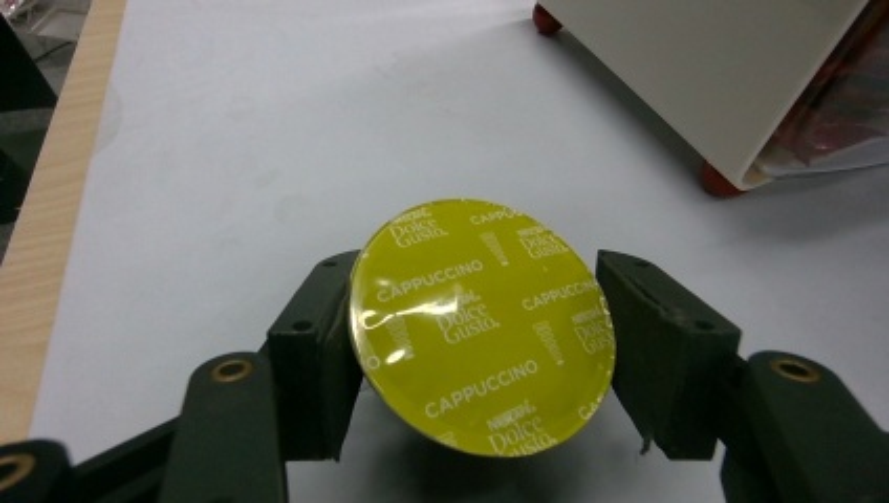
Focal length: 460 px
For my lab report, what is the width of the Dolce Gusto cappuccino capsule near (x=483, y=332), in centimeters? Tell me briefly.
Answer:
The real width of the Dolce Gusto cappuccino capsule near (x=483, y=332) is roughly 4.8 centimeters.
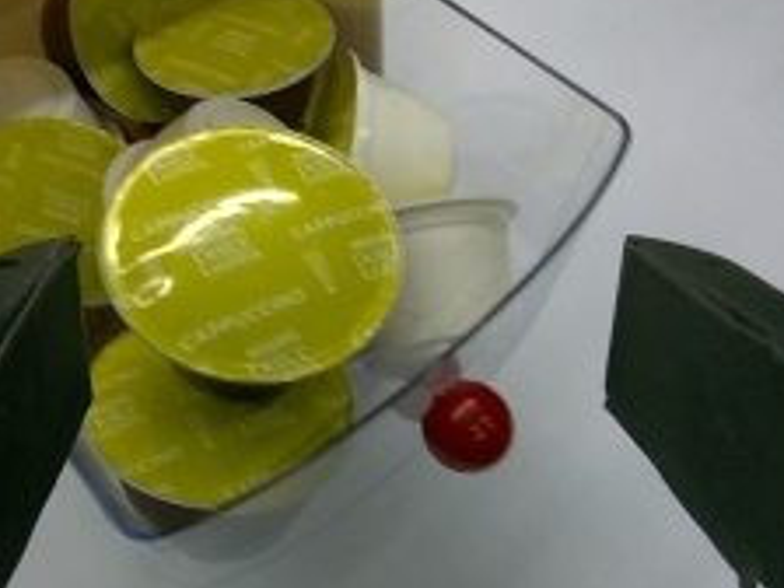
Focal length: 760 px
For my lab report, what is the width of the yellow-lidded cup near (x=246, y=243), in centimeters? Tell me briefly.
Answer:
The real width of the yellow-lidded cup near (x=246, y=243) is roughly 5.1 centimeters.
